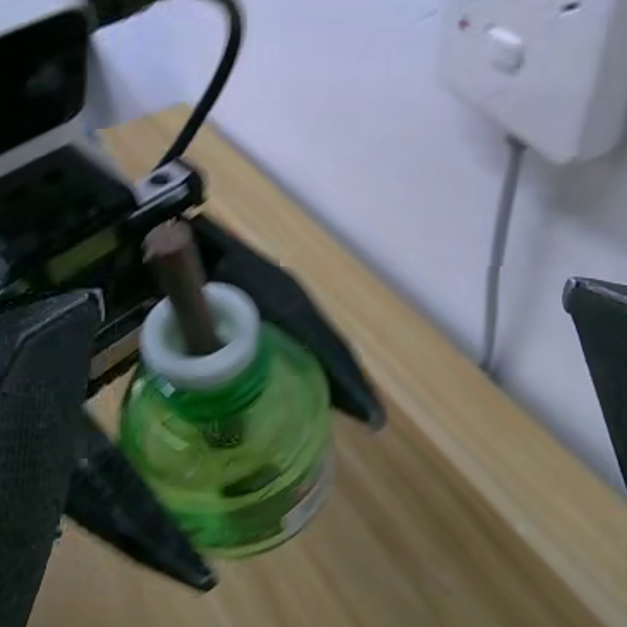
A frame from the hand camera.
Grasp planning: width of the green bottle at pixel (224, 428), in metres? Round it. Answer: 0.04 metres
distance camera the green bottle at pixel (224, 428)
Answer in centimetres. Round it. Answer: 13 centimetres
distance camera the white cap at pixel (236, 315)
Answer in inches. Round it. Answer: 5 inches
